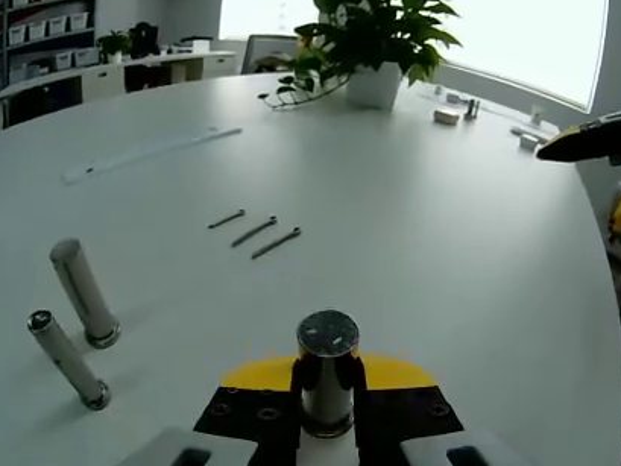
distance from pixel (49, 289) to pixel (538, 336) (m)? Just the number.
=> 0.365
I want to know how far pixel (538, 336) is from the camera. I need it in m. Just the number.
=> 0.186
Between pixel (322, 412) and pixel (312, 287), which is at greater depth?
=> pixel (312, 287)
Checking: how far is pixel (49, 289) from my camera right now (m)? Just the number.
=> 0.181
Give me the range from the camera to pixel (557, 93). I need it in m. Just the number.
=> 1.586
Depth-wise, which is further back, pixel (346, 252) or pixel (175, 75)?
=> pixel (175, 75)
